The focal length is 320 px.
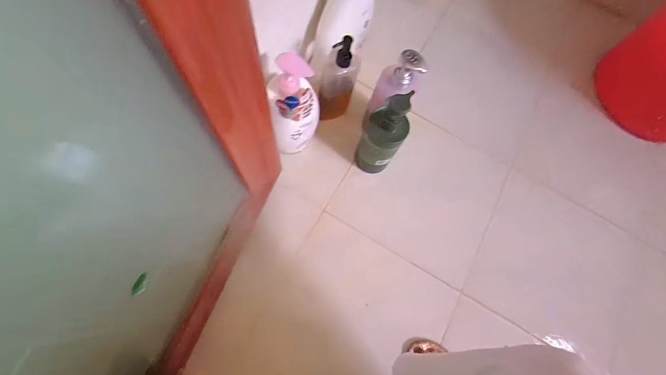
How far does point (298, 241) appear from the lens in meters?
0.608

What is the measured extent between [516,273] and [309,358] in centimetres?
61.9

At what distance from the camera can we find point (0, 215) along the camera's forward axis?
394 millimetres

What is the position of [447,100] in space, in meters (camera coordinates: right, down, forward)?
(0.403, -0.306, 1.113)

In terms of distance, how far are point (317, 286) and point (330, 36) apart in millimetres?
459

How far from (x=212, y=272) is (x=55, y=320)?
207 mm

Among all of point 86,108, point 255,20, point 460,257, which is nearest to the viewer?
point 86,108

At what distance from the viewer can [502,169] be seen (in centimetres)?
67.5

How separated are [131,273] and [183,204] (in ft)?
0.445

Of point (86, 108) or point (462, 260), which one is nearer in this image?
point (86, 108)

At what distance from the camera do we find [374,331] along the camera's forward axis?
55.7 cm

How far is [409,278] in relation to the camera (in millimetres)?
578

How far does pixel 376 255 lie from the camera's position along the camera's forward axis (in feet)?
1.896

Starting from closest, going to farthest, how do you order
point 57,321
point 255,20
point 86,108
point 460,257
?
point 57,321 → point 86,108 → point 255,20 → point 460,257

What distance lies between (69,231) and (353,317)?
46.9 cm

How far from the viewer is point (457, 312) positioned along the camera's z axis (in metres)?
0.574

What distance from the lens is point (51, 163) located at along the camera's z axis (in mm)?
451

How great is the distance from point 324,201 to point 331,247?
0.291 ft

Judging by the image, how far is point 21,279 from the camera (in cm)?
40.7

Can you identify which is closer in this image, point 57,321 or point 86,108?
point 57,321

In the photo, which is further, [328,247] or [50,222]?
[328,247]

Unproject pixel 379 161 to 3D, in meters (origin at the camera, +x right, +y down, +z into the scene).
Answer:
(0.087, -0.048, 0.585)

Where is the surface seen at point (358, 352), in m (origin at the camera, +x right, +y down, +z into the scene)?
(0.044, 0.288, 0.554)
